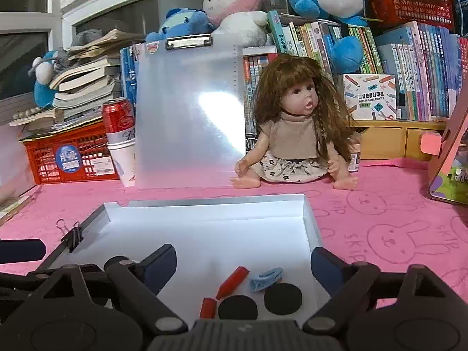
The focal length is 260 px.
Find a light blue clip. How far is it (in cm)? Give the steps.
Location: (265, 278)
Opposite edges: (249, 286), (282, 275)
Size in pixels = √((282 - 249)² + (286 - 275)²) = 35 px
True size ≈ 3.2 cm
Depth = focal length · true size / size in pixels = 260 · 3.2 / 35 = 23.8 cm
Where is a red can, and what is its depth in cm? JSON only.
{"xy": [119, 117], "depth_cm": 45.3}
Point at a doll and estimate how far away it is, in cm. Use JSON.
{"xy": [296, 131], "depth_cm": 43.8}
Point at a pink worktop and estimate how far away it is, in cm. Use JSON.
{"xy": [407, 243], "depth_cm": 26.3}
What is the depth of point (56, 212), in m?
0.419
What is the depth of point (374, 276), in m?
0.078
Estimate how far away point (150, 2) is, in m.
0.627
